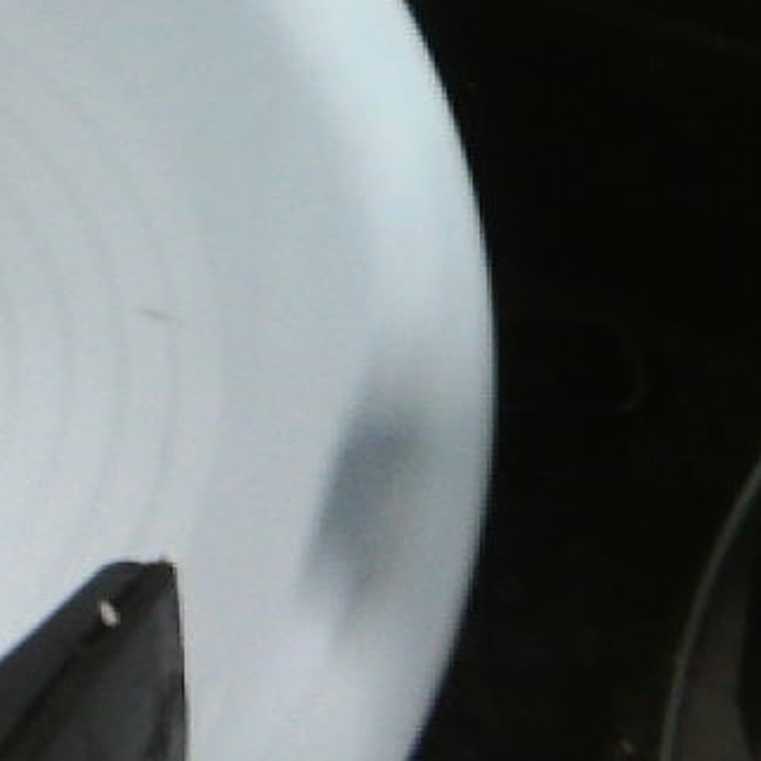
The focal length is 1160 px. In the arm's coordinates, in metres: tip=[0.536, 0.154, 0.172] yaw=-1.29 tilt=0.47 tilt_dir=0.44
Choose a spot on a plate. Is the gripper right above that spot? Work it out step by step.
Plate: pixel (88, 263)
Spot straight below the gripper: (473, 618)
Offset right in the image ≈ -0.049 m
Offset up in the image ≈ 0.043 m
Image right, in the arm's axes = (cos(yaw), sin(yaw)) = (cos(-1.29), sin(-1.29)) = (0.277, -0.961)
Image up, in the arm's axes = (-sin(yaw), cos(yaw)) = (0.961, 0.277)
Move = offset right * image right + offset up * image up = -0.049 * (0.277, -0.961) + 0.043 * (0.961, 0.277) = (0.028, 0.059) m
New position = tip + move = (0.536, 0.154) + (0.028, 0.059) = (0.564, 0.213) m
Length of the move = sqrt(0.028^2 + 0.059^2) = 0.065 m
Lined up (within 0.02 m)? 0.065 >= 0.02, so no
